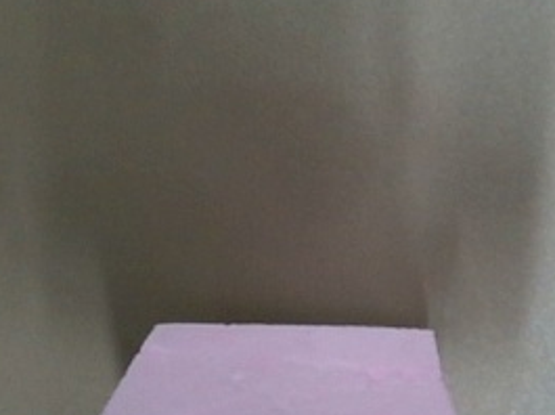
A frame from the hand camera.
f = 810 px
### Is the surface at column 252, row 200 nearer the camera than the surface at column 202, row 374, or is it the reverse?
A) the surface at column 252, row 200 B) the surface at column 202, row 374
B) the surface at column 202, row 374

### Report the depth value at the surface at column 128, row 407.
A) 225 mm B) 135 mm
B) 135 mm

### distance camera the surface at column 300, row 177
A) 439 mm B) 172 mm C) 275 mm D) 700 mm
B) 172 mm

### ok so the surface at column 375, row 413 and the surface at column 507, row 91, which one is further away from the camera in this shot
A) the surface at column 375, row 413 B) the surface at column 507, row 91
B) the surface at column 507, row 91

